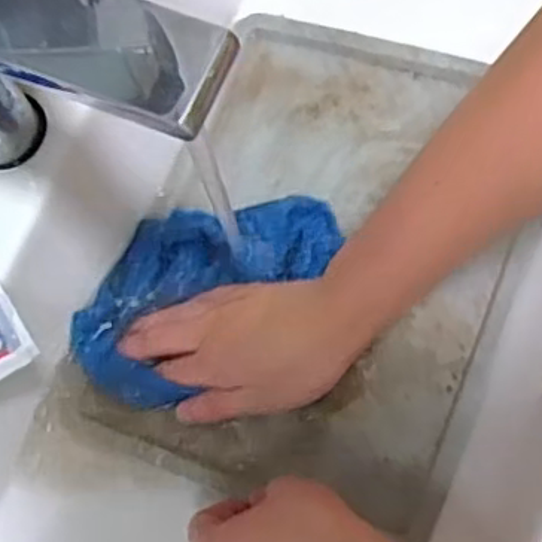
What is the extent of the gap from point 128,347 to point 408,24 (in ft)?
0.954

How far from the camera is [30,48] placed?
0.375 meters

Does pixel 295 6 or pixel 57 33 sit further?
pixel 295 6

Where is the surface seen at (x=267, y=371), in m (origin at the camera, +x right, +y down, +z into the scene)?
(-0.002, 0.054, 0.443)

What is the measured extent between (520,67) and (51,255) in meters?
0.271

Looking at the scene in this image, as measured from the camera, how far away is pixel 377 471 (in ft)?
1.498

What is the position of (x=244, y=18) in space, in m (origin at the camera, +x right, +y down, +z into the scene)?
(-0.017, -0.172, 0.591)

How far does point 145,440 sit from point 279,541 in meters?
0.147

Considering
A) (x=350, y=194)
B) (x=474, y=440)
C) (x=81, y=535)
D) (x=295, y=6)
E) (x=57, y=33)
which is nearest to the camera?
(x=57, y=33)

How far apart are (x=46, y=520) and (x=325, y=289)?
8.33 inches

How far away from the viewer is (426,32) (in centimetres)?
58.1

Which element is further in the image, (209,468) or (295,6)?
(295,6)

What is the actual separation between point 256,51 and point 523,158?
0.288 metres

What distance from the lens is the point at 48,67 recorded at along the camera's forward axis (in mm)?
382

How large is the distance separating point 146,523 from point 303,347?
6.12 inches

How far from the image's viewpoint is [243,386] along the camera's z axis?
0.451m

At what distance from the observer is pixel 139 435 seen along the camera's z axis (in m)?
0.498

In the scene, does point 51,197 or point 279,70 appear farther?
point 279,70

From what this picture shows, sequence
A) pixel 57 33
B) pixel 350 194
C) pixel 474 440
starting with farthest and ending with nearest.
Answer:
pixel 350 194 > pixel 474 440 > pixel 57 33

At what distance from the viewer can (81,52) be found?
0.381m

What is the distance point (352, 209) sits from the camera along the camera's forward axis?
531 millimetres

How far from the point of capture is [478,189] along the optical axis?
358 millimetres

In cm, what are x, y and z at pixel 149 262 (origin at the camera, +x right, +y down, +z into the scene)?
(-7.4, -0.4, 52.0)
